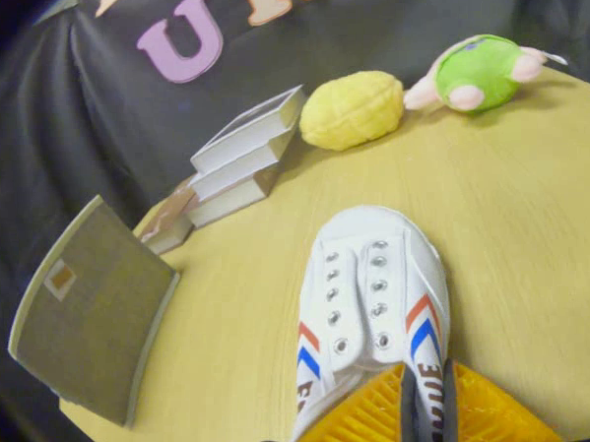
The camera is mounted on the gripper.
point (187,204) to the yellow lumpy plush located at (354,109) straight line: 38.3 centimeters
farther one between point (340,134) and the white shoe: point (340,134)
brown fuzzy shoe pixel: no brown fuzzy shoe in view
